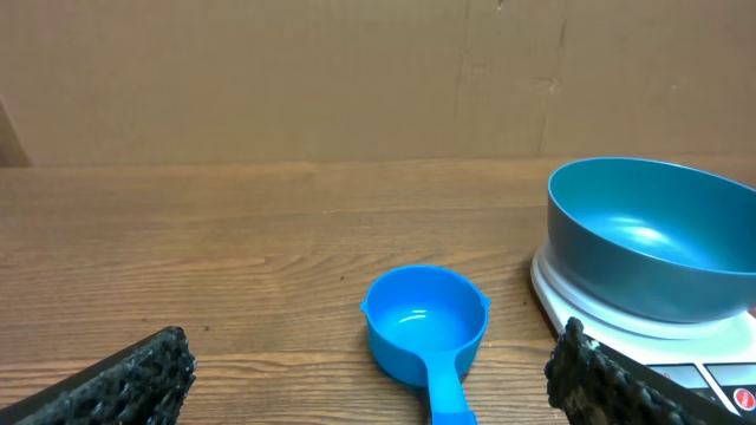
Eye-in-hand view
Would panning the wrist camera slightly left bring the scale at pixel (699,353) nearer the image centre? -> no
Would the bright blue bowl at pixel (652,218) be on the right or left hand side of a person looking over the camera's shoulder? -> right
